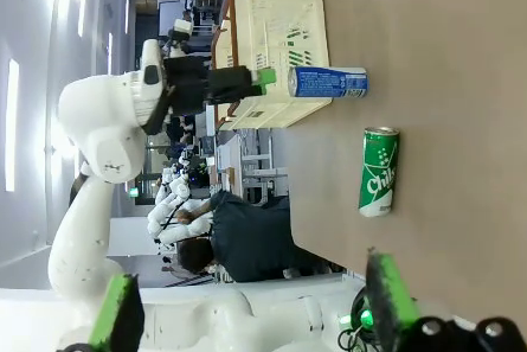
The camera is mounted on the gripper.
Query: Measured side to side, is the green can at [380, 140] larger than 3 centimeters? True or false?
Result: true
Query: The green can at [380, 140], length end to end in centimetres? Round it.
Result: 14
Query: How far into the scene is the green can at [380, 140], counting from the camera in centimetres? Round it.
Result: 61
